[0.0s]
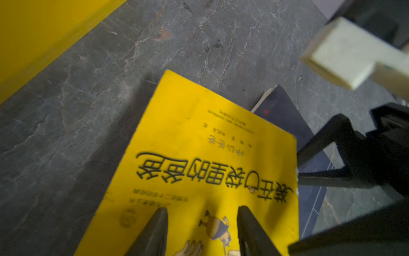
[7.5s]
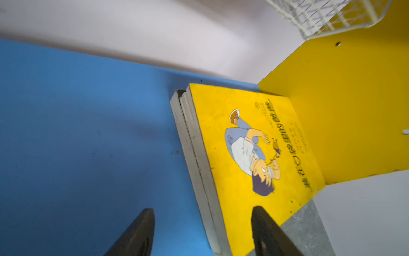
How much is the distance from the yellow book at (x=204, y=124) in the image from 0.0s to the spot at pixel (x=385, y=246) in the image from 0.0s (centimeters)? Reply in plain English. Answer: From the yellow book at (x=204, y=124) in the image from 0.0s to the spot at pixel (x=385, y=246) in the image from 0.0s it is 10.7 cm.
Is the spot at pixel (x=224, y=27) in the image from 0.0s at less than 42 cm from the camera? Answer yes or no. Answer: yes
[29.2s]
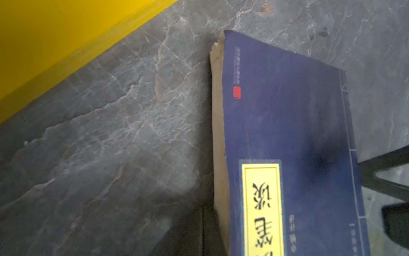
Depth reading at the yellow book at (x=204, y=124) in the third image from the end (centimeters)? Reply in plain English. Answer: The camera sees the yellow book at (x=204, y=124) in the third image from the end at a depth of 12.6 cm.
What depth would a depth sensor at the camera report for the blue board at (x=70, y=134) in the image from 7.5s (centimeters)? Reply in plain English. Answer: The estimated depth of the blue board at (x=70, y=134) in the image from 7.5s from the camera is 11.8 cm.
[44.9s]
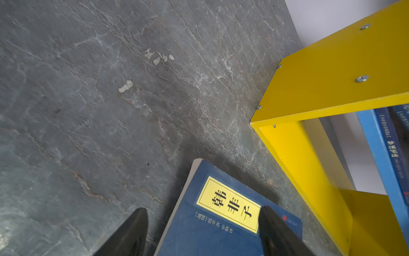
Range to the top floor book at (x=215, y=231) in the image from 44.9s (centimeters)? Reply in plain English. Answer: In camera coordinates, the top floor book at (x=215, y=231) in the image from 44.9s has a depth of 17.0 cm.
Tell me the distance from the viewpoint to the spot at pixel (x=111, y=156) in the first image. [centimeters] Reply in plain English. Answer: The spot at pixel (x=111, y=156) in the first image lies at roughly 12.7 cm from the camera.
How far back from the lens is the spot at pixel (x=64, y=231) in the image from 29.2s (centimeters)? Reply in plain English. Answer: Along the camera's viewing axis, the spot at pixel (x=64, y=231) in the image from 29.2s is 8.0 cm out.
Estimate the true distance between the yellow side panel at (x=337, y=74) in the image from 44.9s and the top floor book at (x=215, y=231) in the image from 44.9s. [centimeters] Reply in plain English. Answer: Taking depth into account, the yellow side panel at (x=337, y=74) in the image from 44.9s and the top floor book at (x=215, y=231) in the image from 44.9s are 24.2 cm apart.
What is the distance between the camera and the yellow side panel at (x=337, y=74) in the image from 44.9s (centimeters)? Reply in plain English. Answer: Seen from the camera, the yellow side panel at (x=337, y=74) in the image from 44.9s lies at a depth of 21.4 cm.
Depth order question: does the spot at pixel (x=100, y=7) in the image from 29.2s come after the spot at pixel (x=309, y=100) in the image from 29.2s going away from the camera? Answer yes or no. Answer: no
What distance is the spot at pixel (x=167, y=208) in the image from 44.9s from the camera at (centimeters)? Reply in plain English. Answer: The z-distance from the camera to the spot at pixel (x=167, y=208) in the image from 44.9s is 17.5 cm.
